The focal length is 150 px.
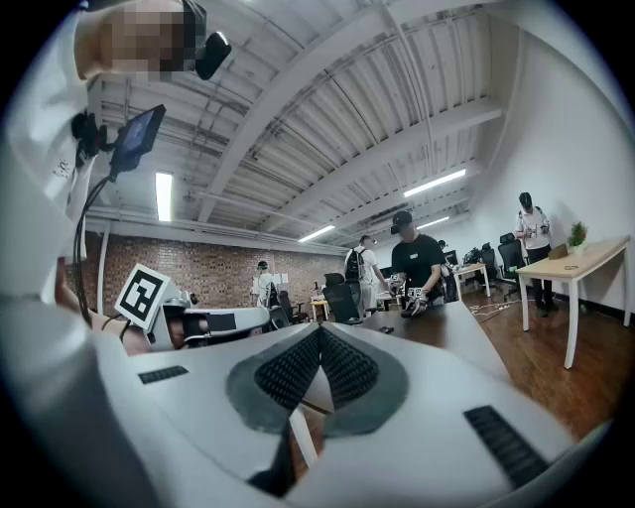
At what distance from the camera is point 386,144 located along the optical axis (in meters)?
1.817

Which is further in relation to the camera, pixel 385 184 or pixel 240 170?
pixel 385 184

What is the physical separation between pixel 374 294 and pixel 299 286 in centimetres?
314.3

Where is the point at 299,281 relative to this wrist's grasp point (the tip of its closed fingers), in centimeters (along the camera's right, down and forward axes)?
(-65.2, 99.3, 484.9)

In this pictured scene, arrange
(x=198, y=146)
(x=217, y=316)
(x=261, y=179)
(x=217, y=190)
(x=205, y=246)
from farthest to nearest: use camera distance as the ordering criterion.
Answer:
1. (x=205, y=246)
2. (x=261, y=179)
3. (x=217, y=190)
4. (x=198, y=146)
5. (x=217, y=316)

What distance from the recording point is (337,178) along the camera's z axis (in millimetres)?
2390

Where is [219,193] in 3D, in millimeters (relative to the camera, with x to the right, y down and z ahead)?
(-1521, -867, 1982)

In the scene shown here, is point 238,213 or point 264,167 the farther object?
point 238,213

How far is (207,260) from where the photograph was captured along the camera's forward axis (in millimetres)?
2975

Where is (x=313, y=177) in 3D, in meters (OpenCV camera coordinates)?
(-0.104, -1.334, 2.567)

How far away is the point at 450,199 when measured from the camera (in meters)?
3.541

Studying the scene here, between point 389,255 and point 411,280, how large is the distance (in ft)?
16.516

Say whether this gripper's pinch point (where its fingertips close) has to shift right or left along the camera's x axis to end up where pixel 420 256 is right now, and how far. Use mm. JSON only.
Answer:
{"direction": "right", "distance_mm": 878}

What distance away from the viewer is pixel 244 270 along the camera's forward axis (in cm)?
362.3

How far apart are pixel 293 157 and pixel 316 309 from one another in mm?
4542

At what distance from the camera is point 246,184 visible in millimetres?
2428

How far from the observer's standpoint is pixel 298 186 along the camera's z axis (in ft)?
9.034

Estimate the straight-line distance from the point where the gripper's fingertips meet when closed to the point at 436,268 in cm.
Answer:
137.8

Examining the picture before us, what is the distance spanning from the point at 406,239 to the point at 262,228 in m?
3.604

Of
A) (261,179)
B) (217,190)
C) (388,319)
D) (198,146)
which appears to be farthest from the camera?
(261,179)

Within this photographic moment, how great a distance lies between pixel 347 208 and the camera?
3.936 metres

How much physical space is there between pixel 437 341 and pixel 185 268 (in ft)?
12.924

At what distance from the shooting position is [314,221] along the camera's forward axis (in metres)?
4.441

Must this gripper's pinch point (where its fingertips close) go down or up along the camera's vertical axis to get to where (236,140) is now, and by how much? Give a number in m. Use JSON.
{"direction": "up", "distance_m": 1.206}

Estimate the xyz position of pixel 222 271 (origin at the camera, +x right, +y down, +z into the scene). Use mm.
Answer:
(-2276, 501, 3185)

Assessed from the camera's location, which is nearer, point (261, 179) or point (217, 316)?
point (217, 316)

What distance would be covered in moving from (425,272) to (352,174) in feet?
5.946
